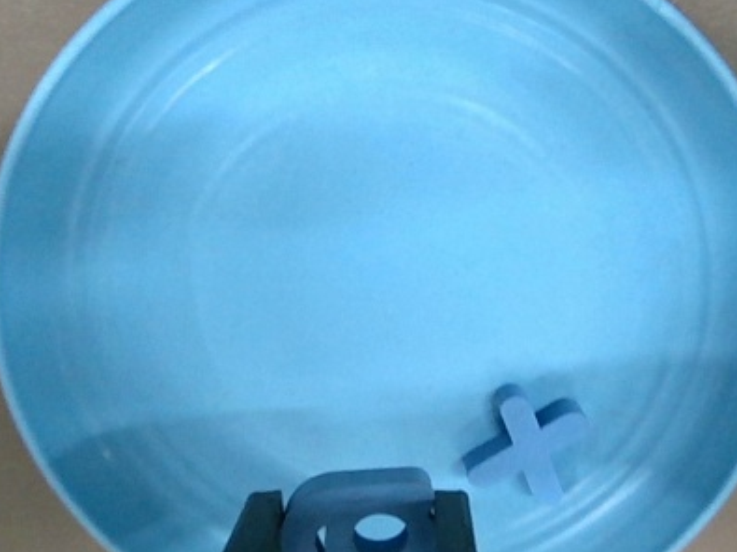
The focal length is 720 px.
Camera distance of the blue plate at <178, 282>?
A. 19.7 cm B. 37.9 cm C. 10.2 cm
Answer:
A
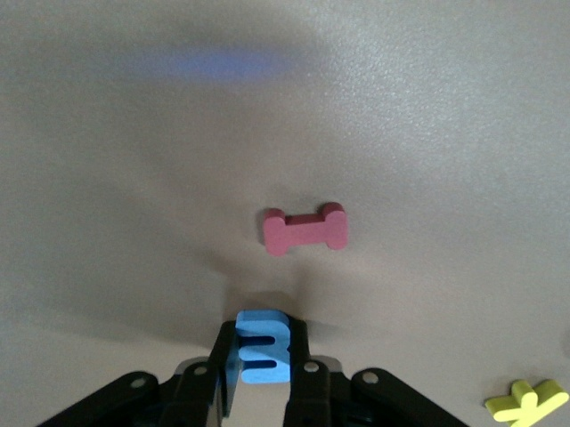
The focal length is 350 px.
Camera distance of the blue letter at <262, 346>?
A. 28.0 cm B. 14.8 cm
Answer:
B
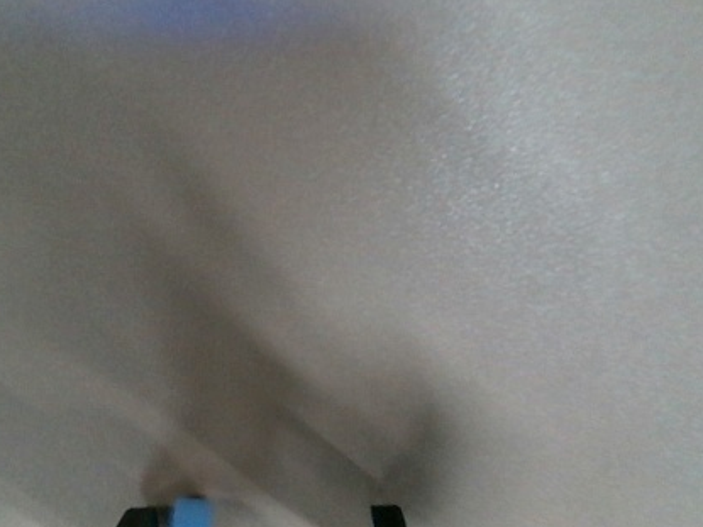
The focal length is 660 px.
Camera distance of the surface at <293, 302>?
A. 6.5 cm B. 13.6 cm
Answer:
B
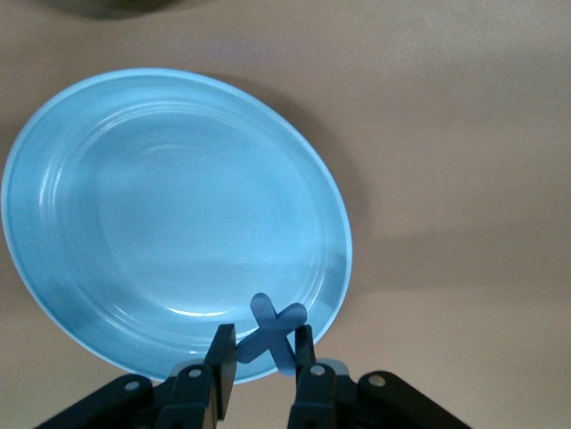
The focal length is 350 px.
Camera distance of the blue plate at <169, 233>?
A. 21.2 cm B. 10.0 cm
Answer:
A
